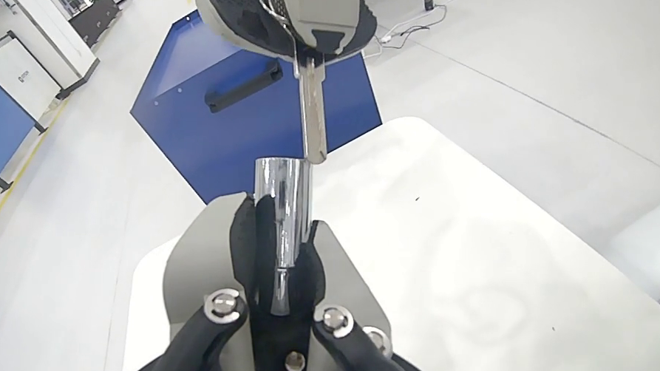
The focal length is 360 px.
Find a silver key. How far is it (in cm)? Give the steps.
Location: (308, 74)
Endpoints: (308, 58), (319, 162)
Size in the image = √((319 - 308)² + (162 - 58)²) = 105 px
True size ≈ 3.3 cm
Depth = focal length × true size / size in the image = 360 × 3.3 / 105 = 11.3 cm
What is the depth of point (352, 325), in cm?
8.7
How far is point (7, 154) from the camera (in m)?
4.00
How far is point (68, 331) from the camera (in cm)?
164.9
